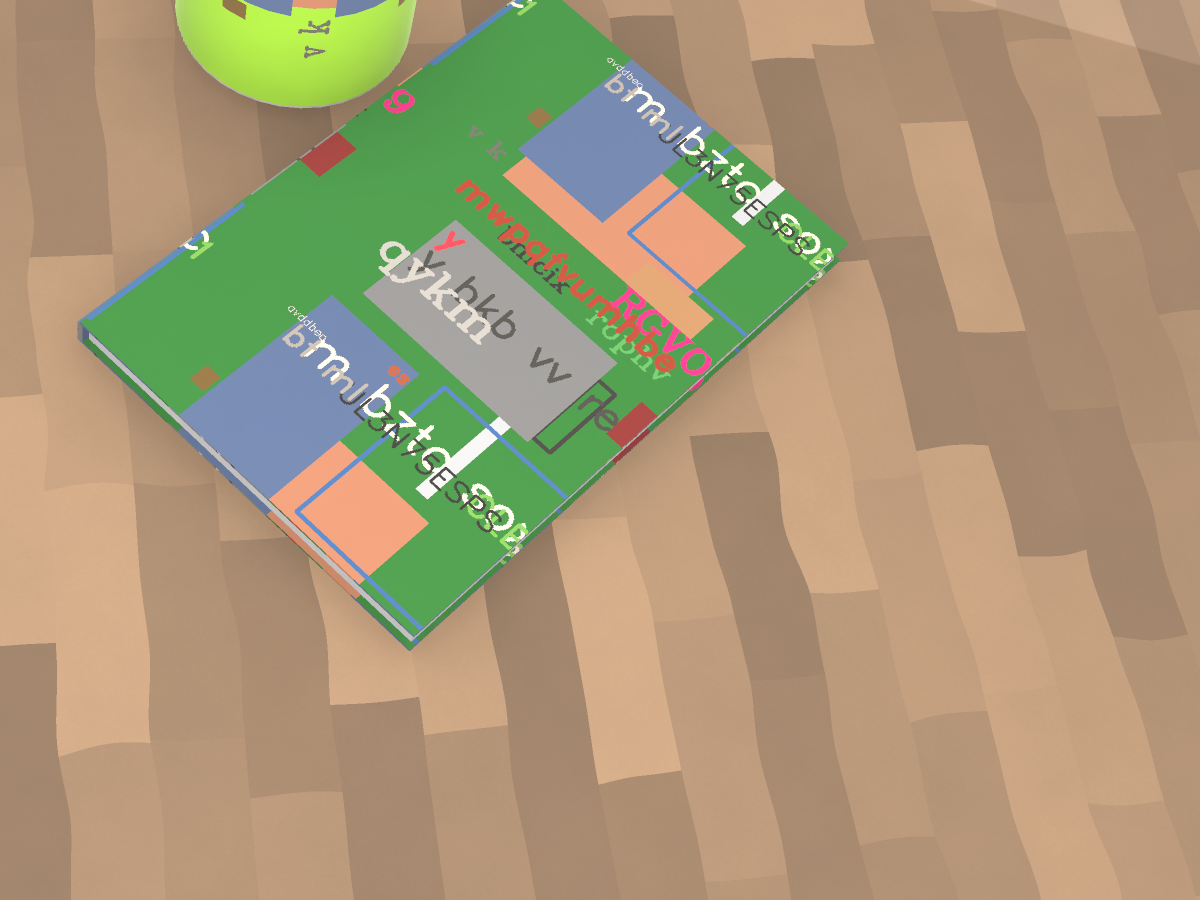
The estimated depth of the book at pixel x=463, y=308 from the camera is 68.4 centimetres.
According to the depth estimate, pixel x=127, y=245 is 68.4 centimetres from the camera.
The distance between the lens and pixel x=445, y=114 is 71.6 centimetres.
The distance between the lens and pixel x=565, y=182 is 71.3 centimetres.
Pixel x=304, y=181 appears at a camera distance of 69.4 centimetres.
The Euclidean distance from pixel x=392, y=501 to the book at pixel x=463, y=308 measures 6.9 centimetres.
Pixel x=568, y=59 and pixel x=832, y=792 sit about 24.9 centimetres from each other.
